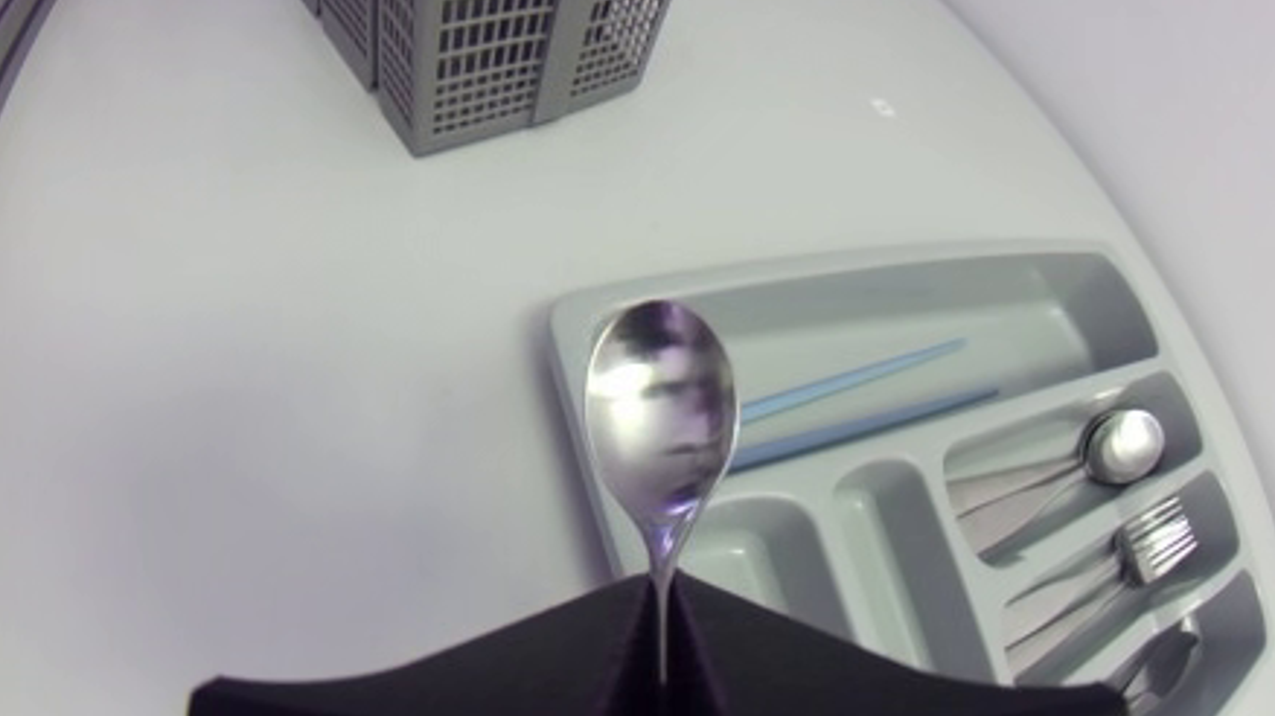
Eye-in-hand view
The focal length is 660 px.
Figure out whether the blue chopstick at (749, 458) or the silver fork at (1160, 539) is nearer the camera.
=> blue chopstick
